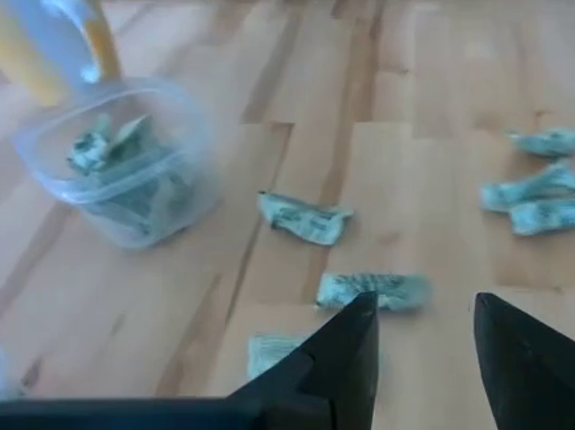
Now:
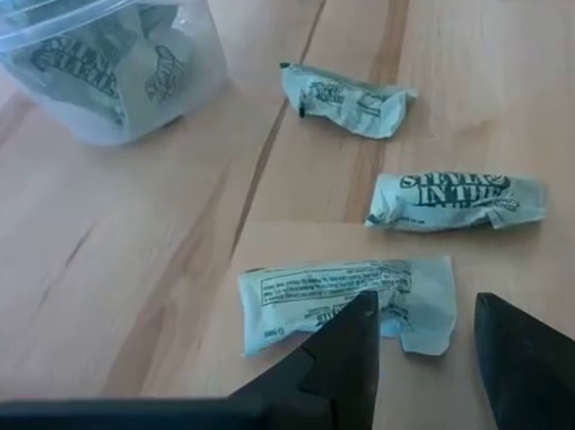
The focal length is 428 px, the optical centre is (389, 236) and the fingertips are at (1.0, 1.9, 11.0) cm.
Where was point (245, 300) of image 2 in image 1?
[250, 350]
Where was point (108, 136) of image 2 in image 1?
[138, 242]
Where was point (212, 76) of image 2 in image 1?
[209, 195]
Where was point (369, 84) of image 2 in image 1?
[318, 206]
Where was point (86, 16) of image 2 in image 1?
[141, 177]
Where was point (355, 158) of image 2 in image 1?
[309, 259]
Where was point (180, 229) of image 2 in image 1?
[191, 309]
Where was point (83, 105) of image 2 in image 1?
[123, 222]
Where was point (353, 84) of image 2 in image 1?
[307, 207]
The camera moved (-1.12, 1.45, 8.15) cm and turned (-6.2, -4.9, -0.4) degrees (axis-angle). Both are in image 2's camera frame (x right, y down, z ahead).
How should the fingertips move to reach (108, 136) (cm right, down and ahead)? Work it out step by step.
Same point in image 1: (138, 242)
Lens distortion: small
With the camera's turn undone = (138, 242) rotated by (6.2, 4.9, 0.4) degrees = (184, 195)
Shift in x = 184 - 108 = 76 px
Pixels from centre = 184 - 389 = -205 px
Depth = (focal length * move right - pixels from centre * move ahead) / shift = (428 * (-1.12) - (-205) * 8.15) / 76 = (-479.36 - (-1670.75)) / 76 = 1191.39 / 76 = 15.7 cm
Right of the camera = (x - centre x) * depth / focal length = (108 - 389) * 15.7 / 428 = -10.3 cm
Down from the camera = (y - centre y) * depth / focal length = (136 - 236) * 15.7 / 428 = -3.7 cm
From the fingertips = (right, down, depth) - fingertips = (-10.3, -3.7, 15.7) - (1.0, 1.9, 11.0) = (-11.3, -5.6, 4.7) cm
If I closed now, would that point be between the fingertips? no
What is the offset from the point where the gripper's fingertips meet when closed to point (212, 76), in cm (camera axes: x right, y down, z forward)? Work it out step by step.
Same point in image 1: (209, 195)
Lens distortion: small
With the camera's turn undone = (209, 195) rotated by (6.2, 4.9, 0.4) degrees = (249, 149)
Shift in y = 149 - 76 = 73 px
Pixels from centre = 149 - 236 = -87 px
Depth = (focal length * move down - pixels from centre * move ahead) / shift = (428 * 1.45 - (-87) * 8.15) / 73 = (620.6 - (-709.05)) / 73 = 1329.65 / 73 = 18.2 cm
Right of the camera = (x - centre x) * depth / focal length = (212 - 389) * 18.2 / 428 = -7.5 cm
Down from the camera = (y - centre y) * depth / focal length = (76 - 236) * 18.2 / 428 = -6.8 cm
From the fingertips = (right, down, depth) - fingertips = (-7.5, -6.8, 18.2) - (1.0, 1.9, 11.0) = (-8.5, -8.7, 7.2) cm
If I closed now, would that point be between the fingertips? no
